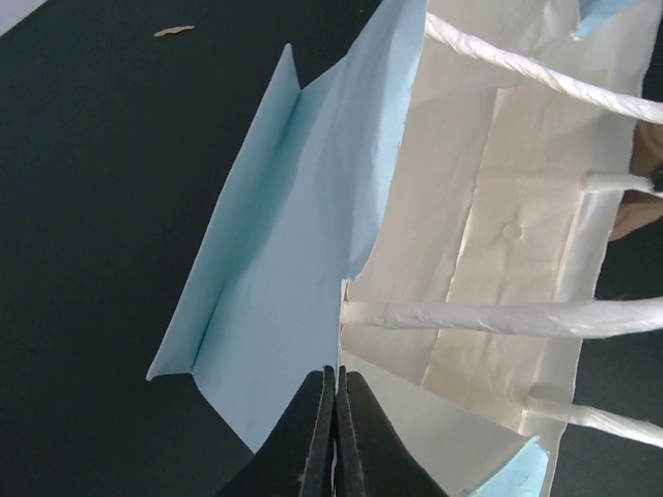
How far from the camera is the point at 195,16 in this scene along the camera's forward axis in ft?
1.315

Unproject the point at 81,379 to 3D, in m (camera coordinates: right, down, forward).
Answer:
(-0.201, 0.103, 0.322)

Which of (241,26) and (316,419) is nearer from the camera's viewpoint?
(316,419)

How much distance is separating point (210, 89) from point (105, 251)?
174 mm

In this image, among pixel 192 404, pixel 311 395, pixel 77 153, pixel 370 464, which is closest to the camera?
pixel 370 464

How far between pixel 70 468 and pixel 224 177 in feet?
0.841

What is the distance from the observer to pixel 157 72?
388mm

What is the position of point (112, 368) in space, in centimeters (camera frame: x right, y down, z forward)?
(-17.5, 9.3, 32.1)

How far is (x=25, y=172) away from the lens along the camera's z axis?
37.8 cm

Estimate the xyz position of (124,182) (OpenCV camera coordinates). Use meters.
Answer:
(-0.186, -0.061, 0.362)

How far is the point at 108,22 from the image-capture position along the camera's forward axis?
413 mm

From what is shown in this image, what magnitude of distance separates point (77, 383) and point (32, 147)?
230mm

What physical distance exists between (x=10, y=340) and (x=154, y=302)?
129 millimetres

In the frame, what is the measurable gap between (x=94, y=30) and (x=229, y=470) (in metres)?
0.438

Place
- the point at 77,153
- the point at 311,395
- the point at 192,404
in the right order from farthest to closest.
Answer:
1. the point at 77,153
2. the point at 192,404
3. the point at 311,395

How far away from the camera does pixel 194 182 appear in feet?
1.163

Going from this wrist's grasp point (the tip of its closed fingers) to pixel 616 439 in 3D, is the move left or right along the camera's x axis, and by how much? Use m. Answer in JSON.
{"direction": "right", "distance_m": 0.190}

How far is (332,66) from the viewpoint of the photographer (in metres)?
0.366

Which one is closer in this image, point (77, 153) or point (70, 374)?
point (70, 374)

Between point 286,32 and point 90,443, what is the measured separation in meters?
0.390

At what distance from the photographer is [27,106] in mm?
398

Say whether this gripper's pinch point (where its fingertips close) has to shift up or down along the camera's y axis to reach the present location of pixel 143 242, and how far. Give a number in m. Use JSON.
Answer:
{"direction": "up", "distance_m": 0.040}

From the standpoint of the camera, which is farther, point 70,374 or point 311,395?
point 70,374

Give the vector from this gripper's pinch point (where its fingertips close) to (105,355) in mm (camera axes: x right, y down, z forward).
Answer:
(-184, 51, 229)

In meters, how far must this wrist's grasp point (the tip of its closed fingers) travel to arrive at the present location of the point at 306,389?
0.018

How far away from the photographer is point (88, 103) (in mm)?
390

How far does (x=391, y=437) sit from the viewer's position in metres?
0.061
